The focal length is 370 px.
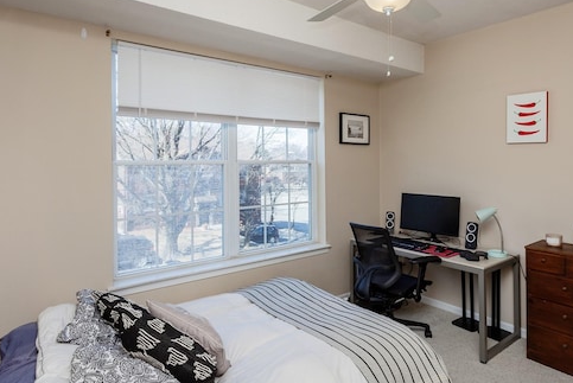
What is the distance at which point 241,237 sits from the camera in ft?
11.0

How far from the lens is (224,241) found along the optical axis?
10.7 ft

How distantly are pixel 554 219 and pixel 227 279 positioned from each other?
2709mm

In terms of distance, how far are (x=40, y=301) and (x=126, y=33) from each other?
72.3 inches

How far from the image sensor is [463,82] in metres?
3.32

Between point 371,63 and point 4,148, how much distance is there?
2752mm

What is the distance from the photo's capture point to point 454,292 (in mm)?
3520

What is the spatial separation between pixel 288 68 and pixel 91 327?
8.44 feet

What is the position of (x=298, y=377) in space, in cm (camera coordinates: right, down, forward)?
(6, 82, 165)

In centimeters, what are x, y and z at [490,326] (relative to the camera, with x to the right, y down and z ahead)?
(183, 121, 316)

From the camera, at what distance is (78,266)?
2584mm

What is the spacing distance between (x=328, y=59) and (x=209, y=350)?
248cm

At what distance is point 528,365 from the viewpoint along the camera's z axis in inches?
101

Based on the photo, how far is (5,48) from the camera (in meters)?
2.31

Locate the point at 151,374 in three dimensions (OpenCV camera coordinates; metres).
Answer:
(-0.50, 0.69, 1.47)

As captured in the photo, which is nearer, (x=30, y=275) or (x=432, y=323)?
(x=30, y=275)

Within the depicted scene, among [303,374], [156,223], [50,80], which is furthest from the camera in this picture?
[156,223]

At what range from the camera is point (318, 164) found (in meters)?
3.74

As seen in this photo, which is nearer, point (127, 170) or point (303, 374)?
point (303, 374)

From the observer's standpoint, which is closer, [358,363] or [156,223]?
[358,363]

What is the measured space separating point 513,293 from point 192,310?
2619 millimetres

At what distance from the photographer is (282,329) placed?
2134mm

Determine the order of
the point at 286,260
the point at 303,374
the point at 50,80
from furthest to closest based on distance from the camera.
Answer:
the point at 286,260 > the point at 50,80 > the point at 303,374
